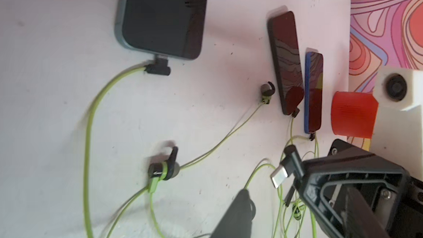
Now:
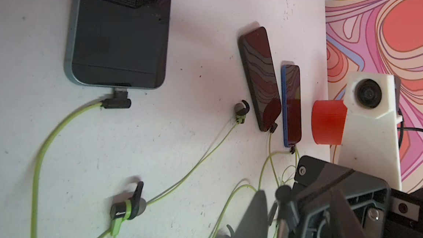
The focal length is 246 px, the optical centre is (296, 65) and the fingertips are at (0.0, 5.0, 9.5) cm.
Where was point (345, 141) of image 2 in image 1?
[376, 130]
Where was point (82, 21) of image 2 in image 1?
out of view
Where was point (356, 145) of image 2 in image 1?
[385, 135]
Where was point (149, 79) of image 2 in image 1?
[187, 50]
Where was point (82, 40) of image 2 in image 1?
[130, 6]
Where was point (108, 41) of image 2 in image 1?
[152, 9]
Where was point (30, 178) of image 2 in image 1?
[84, 129]
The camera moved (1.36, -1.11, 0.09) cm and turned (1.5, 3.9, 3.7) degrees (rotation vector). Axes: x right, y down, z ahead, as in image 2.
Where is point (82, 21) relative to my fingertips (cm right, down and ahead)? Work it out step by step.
In image 1: out of view, so can't triangulate
Estimated depth ≈ 16.7 cm
Right of the camera ≈ -14.6 cm
Down from the camera ≈ -2.8 cm
Offset = (right, down, depth) - fingertips = (-14.6, -2.8, 16.7) - (0.0, 5.0, 9.5) = (-14.6, -7.8, 7.2) cm
Between the fingers? no
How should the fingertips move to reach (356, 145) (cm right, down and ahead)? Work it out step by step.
In image 1: (385, 135)
Lens distortion: small
Corrected for the turn = (385, 135) rotated by (-1.5, -3.9, -3.7) degrees = (372, 135)
Shift in x = 372 - 356 = 16 px
Pixels from centre = 372 - 296 = 76 px
Depth = (focal length × move right - pixels from centre × move ahead) / shift = (246 × 1.36 - 76 × 0.09) / 16 = (334.56 - 6.84) / 16 = 327.72 / 16 = 20.5 cm
Right of the camera ≈ 5.0 cm
Down from the camera ≈ 6.3 cm
Offset = (right, down, depth) - fingertips = (5.0, 6.3, 20.5) - (0.0, 5.0, 9.5) = (5.0, 1.3, 11.0) cm
Between the fingers? no
